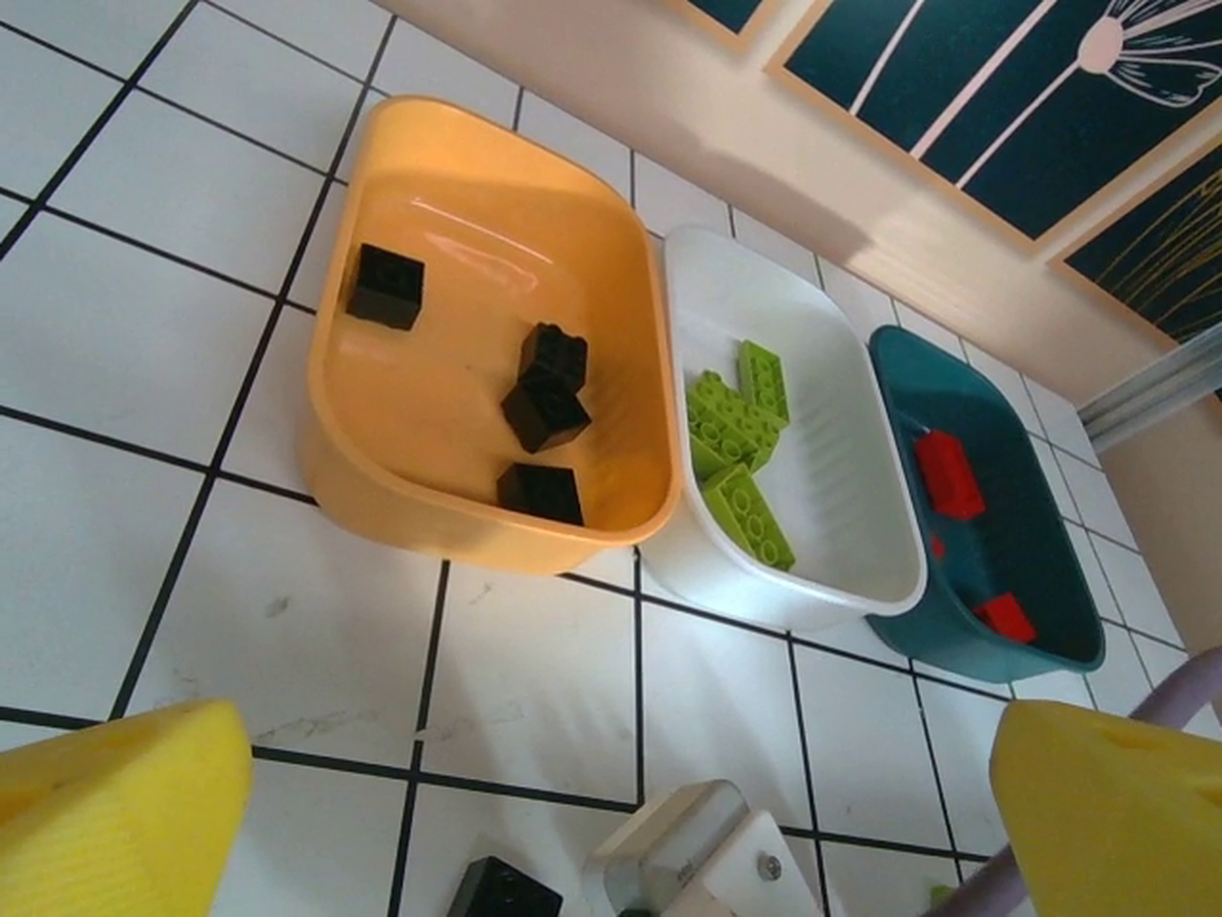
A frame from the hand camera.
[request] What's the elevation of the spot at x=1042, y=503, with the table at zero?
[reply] 6 centimeters.
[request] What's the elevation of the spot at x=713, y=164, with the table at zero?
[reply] 2 centimeters.
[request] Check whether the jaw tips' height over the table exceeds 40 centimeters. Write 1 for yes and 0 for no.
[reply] 0.
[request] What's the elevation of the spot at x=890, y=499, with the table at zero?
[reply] 6 centimeters.
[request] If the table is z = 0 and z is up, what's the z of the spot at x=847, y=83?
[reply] 13 centimeters.
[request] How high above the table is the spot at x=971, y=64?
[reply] 19 centimeters.
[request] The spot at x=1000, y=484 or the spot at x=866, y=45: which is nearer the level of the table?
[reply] The spot at x=1000, y=484.
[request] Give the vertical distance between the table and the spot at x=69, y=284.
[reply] 0 centimeters.
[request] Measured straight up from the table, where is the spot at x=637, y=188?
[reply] 0 centimeters.
